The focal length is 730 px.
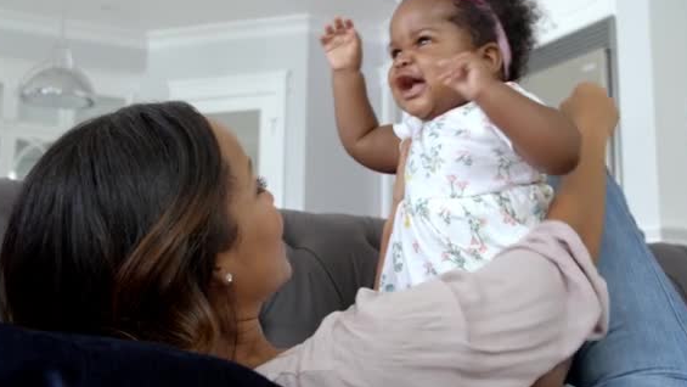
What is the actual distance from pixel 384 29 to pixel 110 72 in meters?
1.95

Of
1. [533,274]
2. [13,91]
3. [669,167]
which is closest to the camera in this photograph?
[533,274]

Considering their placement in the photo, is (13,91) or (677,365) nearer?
(677,365)

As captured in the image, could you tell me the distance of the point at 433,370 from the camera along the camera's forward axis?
21.5 inches

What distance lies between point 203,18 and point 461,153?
4.27 meters

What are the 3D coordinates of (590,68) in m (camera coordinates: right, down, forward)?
(0.90, -0.46, 2.65)

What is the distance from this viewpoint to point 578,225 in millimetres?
725

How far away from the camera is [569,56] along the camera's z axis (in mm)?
2772

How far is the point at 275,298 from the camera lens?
1.03 metres

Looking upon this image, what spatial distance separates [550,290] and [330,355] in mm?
186

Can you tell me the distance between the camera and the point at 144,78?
5230 mm

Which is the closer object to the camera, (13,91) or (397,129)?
(397,129)

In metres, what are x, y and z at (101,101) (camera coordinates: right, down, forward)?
(-1.69, -0.64, 5.11)

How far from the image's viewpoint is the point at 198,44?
514 centimetres

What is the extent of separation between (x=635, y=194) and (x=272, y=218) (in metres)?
2.00

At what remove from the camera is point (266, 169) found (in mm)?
4874

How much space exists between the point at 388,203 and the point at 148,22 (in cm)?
205

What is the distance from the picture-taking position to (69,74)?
368 centimetres

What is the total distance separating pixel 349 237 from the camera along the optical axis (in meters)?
1.16

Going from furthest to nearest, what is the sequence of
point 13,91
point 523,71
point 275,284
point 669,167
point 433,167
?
point 13,91 > point 669,167 > point 523,71 > point 433,167 > point 275,284

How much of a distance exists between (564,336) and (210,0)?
4.36 meters

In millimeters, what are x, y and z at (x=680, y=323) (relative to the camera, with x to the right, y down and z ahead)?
(374, 144, 804)
